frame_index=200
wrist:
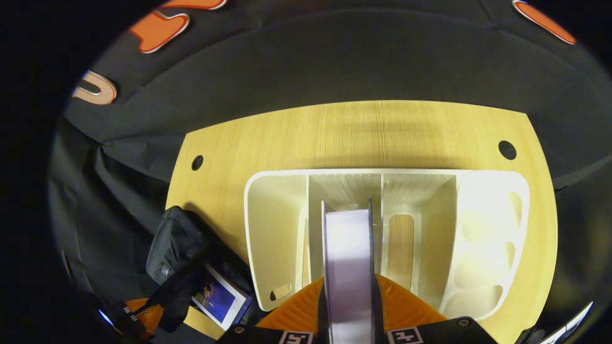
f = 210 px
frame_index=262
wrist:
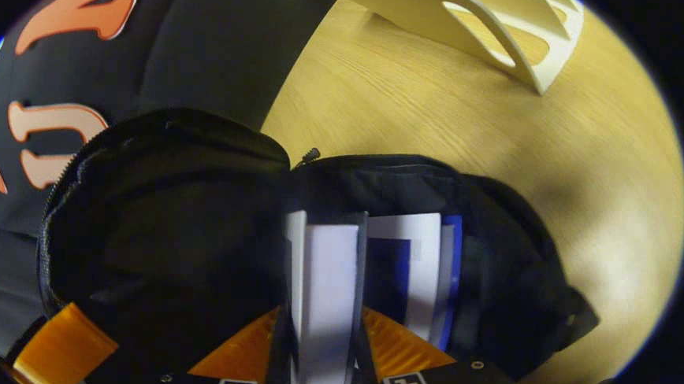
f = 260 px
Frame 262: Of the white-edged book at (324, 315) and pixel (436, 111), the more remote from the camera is pixel (436, 111).
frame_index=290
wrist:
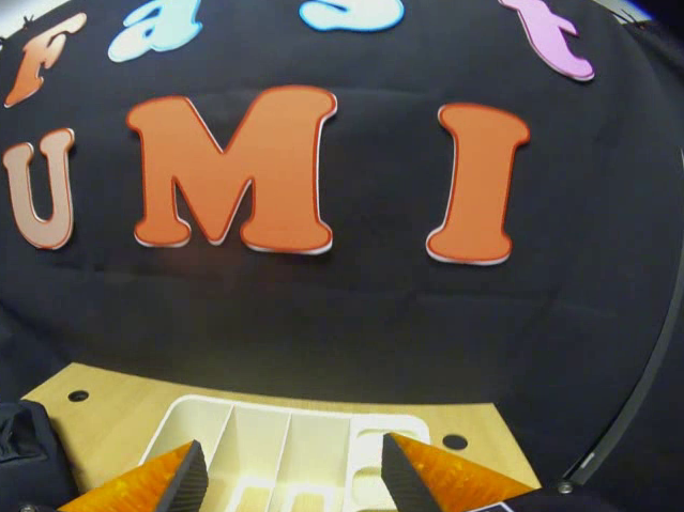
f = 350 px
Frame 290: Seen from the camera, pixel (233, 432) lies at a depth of 0.401m.
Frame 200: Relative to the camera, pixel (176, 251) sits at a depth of 0.375m.
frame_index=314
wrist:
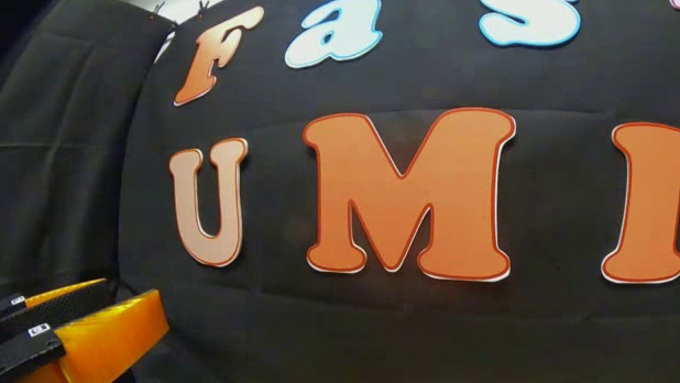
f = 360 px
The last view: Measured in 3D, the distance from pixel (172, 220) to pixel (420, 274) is 0.650m.
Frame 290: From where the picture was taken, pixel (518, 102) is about 0.453m away.
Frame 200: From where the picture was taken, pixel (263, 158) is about 0.491m away.
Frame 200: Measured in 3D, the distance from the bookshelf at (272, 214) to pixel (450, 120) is 0.448m.
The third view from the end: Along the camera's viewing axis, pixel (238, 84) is 0.476m out.
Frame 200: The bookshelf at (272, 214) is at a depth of 0.303m.
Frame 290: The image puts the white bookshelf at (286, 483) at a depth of 0.407m.
